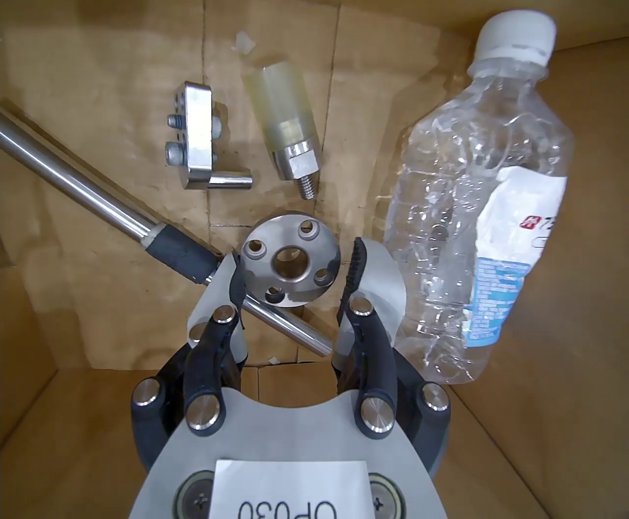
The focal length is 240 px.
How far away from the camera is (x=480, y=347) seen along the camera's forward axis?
12.2 cm

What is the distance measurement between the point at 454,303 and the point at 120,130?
0.184 metres

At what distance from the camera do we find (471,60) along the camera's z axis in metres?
0.113

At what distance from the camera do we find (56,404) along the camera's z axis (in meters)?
0.137

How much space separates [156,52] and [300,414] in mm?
148

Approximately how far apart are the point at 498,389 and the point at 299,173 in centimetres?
17.5

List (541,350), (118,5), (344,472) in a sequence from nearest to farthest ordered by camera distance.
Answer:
1. (344,472)
2. (118,5)
3. (541,350)

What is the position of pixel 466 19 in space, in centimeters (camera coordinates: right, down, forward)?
(7.9, -11.0, 9.7)

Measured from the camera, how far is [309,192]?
4.84 inches

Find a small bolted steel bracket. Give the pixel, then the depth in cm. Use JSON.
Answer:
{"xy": [196, 132], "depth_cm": 9.4}

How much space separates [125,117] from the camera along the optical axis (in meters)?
0.106

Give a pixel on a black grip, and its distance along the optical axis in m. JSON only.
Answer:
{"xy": [180, 253], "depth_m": 0.122}

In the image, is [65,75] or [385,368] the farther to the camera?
[65,75]

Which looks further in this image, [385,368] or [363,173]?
[363,173]

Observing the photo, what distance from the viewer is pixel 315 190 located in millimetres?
131

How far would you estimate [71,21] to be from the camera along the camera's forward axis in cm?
8.8

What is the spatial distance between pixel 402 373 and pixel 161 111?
0.145m

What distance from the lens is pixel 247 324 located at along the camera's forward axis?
166mm

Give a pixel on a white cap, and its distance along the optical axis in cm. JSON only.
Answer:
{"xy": [516, 38], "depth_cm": 8.0}

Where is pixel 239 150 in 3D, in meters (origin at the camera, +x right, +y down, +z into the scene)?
(-0.031, -0.053, 0.119)
